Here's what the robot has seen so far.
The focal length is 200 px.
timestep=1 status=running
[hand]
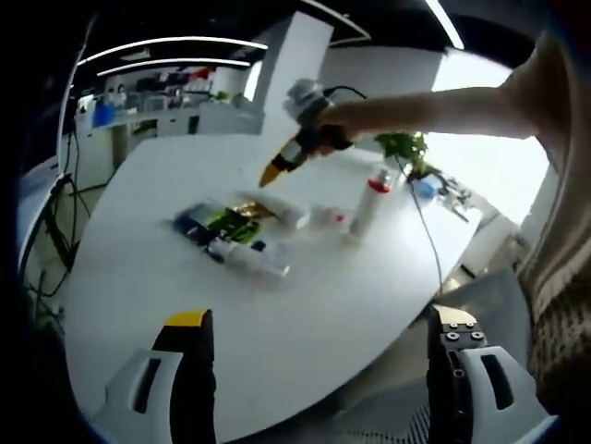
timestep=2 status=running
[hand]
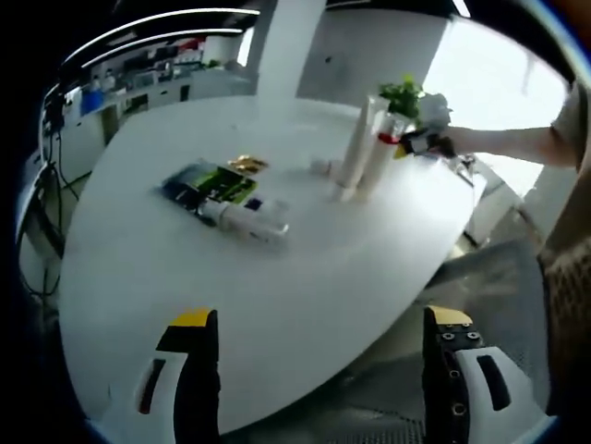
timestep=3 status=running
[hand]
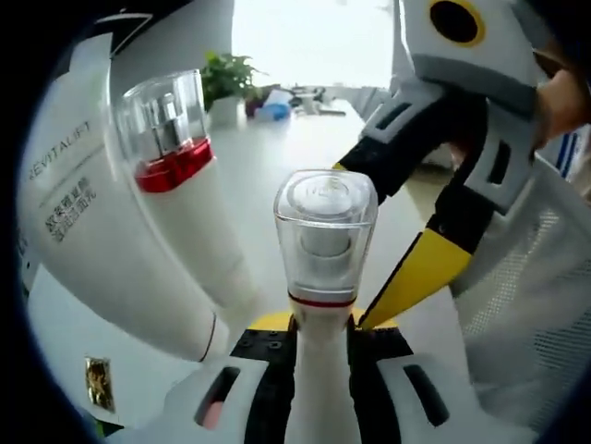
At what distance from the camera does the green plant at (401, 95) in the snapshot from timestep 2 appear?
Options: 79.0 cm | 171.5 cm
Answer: 79.0 cm
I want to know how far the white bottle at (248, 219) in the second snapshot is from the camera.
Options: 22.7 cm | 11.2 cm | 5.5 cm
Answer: 22.7 cm
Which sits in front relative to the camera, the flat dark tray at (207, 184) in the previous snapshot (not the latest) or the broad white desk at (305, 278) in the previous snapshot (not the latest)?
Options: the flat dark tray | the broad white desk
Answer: the broad white desk
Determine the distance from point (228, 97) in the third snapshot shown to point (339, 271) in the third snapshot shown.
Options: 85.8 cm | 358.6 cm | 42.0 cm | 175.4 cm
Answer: 85.8 cm
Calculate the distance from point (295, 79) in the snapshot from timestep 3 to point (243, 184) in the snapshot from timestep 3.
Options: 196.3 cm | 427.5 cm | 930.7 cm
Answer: 196.3 cm
